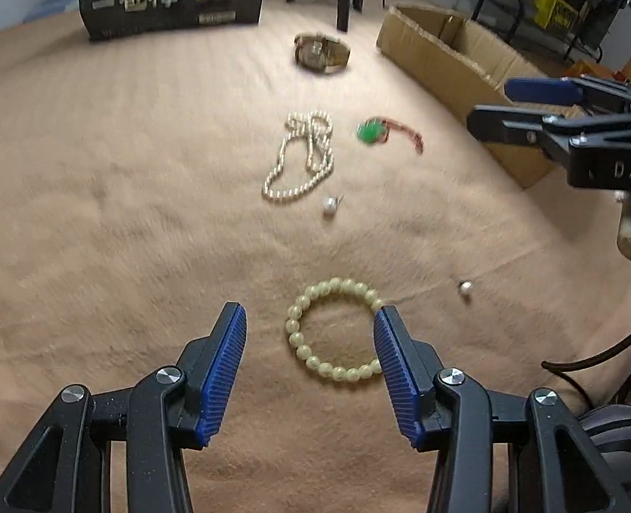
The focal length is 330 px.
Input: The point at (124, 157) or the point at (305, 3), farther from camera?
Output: point at (305, 3)
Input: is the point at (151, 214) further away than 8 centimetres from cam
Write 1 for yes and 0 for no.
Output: 1
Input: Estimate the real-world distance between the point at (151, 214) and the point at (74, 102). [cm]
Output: 17.0
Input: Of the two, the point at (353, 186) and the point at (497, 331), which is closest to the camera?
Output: point at (497, 331)
